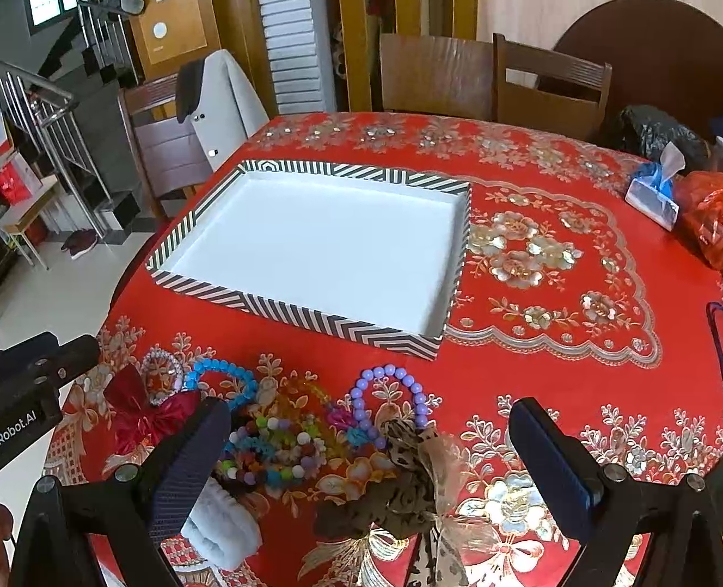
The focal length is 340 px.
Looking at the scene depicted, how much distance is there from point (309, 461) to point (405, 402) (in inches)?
3.49

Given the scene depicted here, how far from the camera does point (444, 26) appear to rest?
84.7 cm

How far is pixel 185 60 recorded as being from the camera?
2.835 feet

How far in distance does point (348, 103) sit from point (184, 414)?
49.68 inches

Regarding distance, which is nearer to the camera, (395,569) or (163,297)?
(395,569)

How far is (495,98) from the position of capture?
0.811 m

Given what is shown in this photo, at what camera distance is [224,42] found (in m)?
0.834

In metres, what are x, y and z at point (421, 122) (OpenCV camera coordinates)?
(0.118, -0.341, 0.598)

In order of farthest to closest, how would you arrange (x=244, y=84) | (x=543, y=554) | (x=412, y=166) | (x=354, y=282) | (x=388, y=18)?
(x=388, y=18) → (x=244, y=84) → (x=412, y=166) → (x=354, y=282) → (x=543, y=554)

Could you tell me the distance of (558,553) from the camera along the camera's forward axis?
0.524 feet

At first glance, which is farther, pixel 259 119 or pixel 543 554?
pixel 259 119

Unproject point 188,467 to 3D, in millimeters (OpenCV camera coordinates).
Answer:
(-49, 49, 77)

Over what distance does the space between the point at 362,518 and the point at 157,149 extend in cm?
111.9

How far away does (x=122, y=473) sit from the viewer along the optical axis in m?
0.061

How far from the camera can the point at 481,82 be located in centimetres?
82.9

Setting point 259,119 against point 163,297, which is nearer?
point 163,297

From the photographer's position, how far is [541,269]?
335 millimetres

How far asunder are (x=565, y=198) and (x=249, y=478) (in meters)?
0.522

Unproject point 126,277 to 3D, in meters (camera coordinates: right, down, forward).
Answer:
(-0.706, -0.054, 0.831)

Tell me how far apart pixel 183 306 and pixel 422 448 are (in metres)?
0.287

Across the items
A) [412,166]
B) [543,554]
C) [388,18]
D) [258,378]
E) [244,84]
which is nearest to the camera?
[543,554]

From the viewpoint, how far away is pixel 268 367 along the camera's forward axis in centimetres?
28.1

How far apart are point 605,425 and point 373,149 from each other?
0.501 meters
